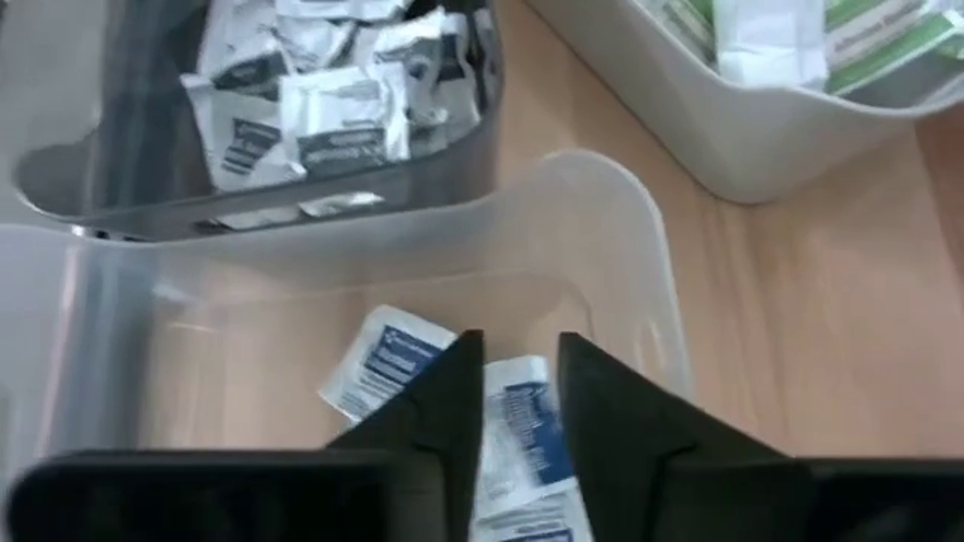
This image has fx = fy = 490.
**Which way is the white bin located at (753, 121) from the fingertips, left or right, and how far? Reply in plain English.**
It comes to 7.1 centimeters to the right.

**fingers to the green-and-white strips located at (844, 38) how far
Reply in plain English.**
The green-and-white strips located at (844, 38) is 15.8 centimeters away.

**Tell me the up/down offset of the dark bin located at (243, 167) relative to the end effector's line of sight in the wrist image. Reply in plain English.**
Moving 2.9 centimeters up aligns it.

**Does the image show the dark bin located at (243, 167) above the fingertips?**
Yes.

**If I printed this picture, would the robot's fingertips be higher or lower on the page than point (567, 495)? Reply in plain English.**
The robot's fingertips are higher in the picture.

